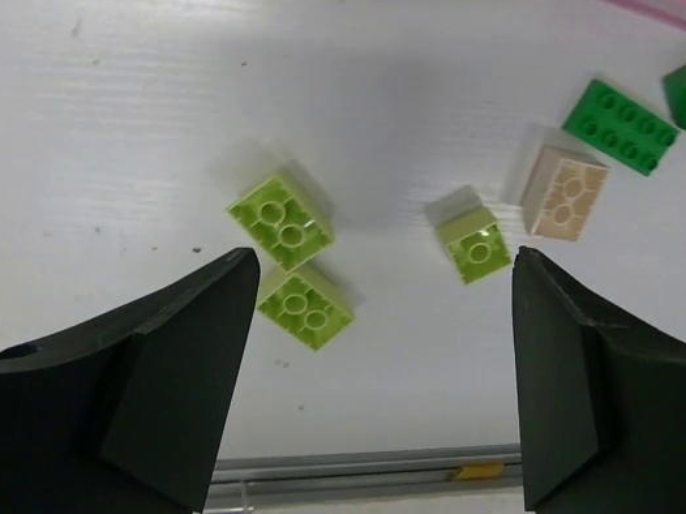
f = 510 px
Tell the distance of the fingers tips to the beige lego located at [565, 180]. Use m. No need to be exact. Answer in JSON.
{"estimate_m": 0.17}

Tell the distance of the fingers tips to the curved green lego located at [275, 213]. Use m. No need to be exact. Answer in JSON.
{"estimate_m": 0.12}

